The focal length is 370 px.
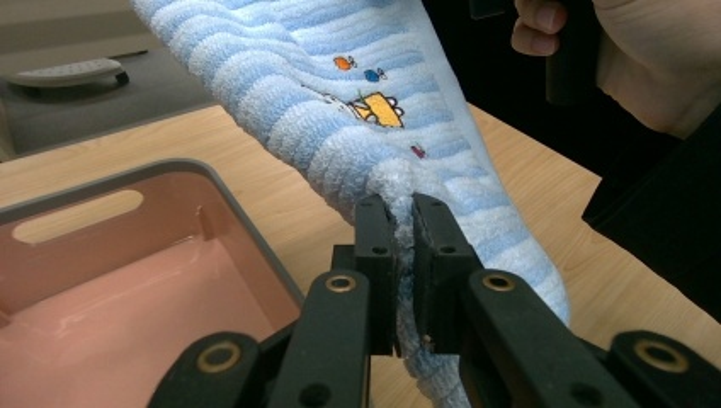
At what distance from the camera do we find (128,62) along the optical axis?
5.956 feet

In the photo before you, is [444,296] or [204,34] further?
[204,34]

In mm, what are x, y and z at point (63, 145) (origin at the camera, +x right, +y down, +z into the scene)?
(-1082, -215, 1332)

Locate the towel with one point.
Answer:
(383, 128)

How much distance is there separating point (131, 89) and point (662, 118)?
1924mm

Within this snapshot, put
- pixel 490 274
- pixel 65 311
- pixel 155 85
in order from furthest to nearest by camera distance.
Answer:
1. pixel 155 85
2. pixel 65 311
3. pixel 490 274

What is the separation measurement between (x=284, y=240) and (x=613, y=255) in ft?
1.089

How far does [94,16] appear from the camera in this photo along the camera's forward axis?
1.121 metres

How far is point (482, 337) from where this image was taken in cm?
6.4

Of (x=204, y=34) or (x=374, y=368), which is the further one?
(x=374, y=368)

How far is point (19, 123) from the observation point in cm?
140.3

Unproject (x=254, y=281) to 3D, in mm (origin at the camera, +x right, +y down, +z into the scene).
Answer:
(-84, 61, 290)

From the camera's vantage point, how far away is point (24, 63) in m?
1.074

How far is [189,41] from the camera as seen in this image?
0.443 feet

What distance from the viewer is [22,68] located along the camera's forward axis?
107.8 centimetres

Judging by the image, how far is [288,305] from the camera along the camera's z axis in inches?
9.21

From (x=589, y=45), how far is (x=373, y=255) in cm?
16.9

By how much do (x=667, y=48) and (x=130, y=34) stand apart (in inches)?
57.62
